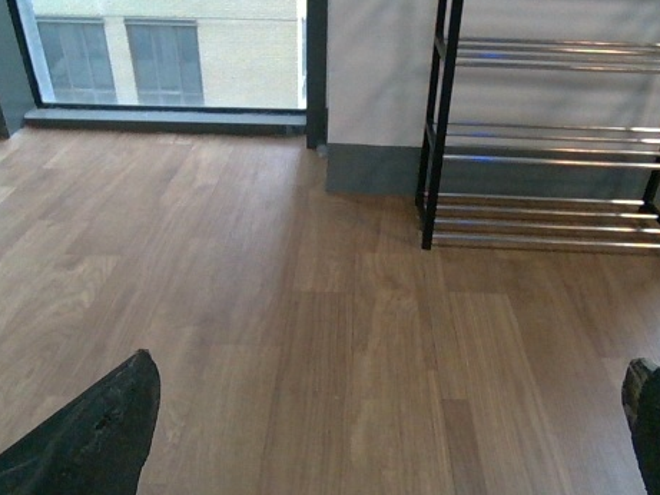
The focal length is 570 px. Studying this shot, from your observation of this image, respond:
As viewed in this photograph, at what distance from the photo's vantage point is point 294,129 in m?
1.68

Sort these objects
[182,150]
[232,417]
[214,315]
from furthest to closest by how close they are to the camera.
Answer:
[182,150] > [214,315] > [232,417]

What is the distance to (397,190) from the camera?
130.9 centimetres

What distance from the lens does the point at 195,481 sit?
65.5cm

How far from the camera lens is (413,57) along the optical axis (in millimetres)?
1160

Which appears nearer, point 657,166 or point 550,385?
point 550,385

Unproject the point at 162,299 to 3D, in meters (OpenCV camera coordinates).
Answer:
(-0.276, 0.086, 0.943)

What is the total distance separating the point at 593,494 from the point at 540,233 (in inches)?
23.71

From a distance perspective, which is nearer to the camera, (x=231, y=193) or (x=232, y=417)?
(x=232, y=417)

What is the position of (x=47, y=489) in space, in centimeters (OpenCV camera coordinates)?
(-3.4, 2.9, 6.9)

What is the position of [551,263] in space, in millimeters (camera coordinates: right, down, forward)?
(402, 30, 1029)

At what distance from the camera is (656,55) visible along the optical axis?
104.3cm

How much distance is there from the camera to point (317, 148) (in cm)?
156.1

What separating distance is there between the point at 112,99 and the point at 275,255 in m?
1.15

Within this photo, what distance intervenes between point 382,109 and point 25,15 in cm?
120.3

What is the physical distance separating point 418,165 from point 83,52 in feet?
3.99

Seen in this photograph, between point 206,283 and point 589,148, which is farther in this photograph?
point 589,148

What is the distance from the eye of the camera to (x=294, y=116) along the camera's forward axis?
1754 millimetres

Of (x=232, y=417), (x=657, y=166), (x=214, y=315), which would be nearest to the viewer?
(x=232, y=417)

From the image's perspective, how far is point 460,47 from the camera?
104.3 centimetres

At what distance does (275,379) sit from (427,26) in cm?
75.3

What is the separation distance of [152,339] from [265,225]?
0.39 metres

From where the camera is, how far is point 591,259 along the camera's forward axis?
1043mm
